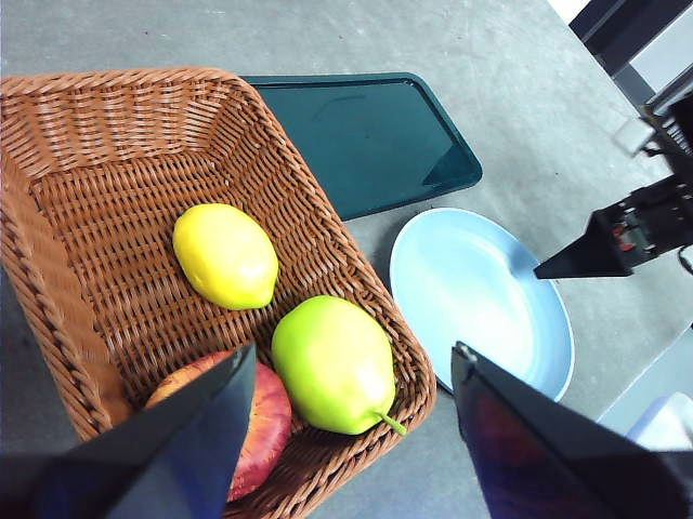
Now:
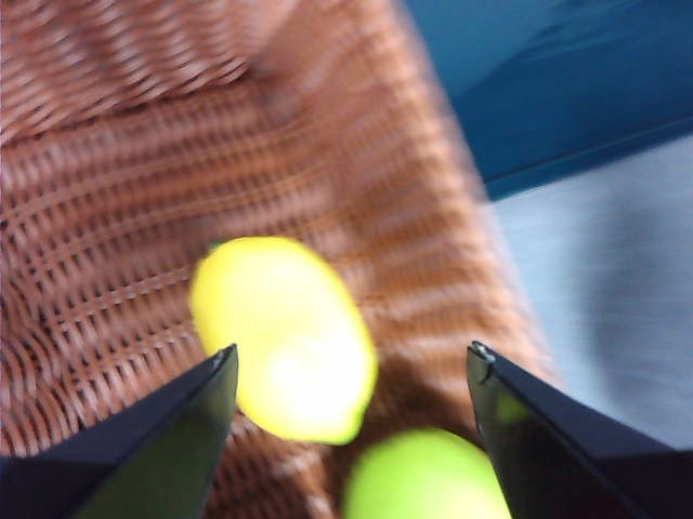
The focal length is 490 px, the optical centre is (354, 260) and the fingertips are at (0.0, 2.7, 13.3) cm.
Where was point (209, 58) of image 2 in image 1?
[161, 142]
